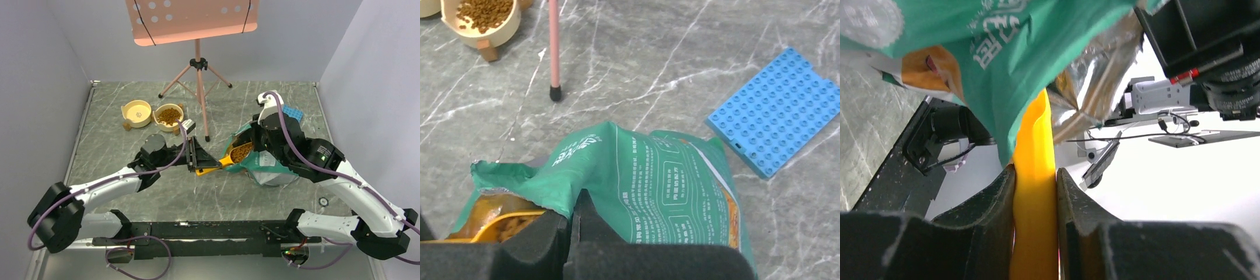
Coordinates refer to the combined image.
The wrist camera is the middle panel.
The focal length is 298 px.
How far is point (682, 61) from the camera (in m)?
0.511
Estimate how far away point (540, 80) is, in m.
0.515
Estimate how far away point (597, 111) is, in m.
0.498
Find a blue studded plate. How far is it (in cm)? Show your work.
Position in the image: (778, 109)
Opposite edges: (750, 80), (807, 141)
Span in the image = √((807 - 750)² + (141 - 80)²) = 83 px
True span ≈ 12.7 cm
Depth = focal length · true span / span in the image = 298 · 12.7 / 83 = 45.6 cm
